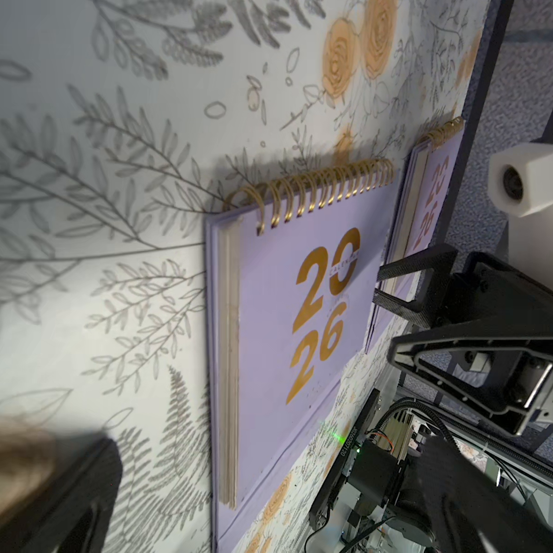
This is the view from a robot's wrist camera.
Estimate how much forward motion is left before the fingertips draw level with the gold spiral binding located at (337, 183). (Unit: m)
About 0.089 metres.
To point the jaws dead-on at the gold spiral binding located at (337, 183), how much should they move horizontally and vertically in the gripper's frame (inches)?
Move 1.3 inches to the right and 2.3 inches up.
